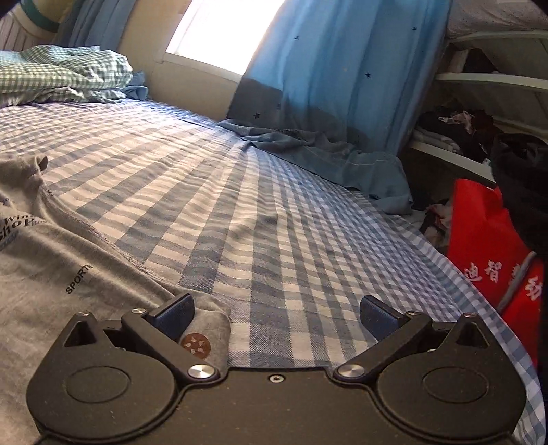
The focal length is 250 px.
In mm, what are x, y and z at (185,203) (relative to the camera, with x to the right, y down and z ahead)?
(-113, -40, 300)

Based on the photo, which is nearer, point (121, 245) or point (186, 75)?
point (121, 245)

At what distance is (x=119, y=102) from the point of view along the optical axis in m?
0.761

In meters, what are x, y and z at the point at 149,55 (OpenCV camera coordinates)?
(-0.700, -0.989, 1.009)

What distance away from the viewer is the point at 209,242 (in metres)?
0.245

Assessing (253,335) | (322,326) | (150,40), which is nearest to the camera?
(253,335)

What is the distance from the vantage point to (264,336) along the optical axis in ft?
0.561

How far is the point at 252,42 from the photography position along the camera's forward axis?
1110mm

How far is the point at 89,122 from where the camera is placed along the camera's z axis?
17.16 inches

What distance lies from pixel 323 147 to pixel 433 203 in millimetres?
613

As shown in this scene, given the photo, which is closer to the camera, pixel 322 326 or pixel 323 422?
pixel 323 422

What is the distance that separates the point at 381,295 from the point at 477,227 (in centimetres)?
37.0

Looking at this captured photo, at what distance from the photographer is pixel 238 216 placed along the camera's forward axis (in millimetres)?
331

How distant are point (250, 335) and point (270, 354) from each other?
20 mm

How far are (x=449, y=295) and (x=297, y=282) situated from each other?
1.281 feet

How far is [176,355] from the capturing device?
6.1cm

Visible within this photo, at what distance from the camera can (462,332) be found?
68 millimetres

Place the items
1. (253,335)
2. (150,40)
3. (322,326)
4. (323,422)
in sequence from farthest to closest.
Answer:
(150,40) > (322,326) > (253,335) > (323,422)

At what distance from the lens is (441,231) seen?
848 millimetres

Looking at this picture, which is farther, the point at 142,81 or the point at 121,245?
the point at 142,81

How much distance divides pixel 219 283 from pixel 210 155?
435mm

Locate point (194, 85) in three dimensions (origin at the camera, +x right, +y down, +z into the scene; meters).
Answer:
(-0.434, -0.792, 1.132)

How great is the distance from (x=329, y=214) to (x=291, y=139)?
2.020ft
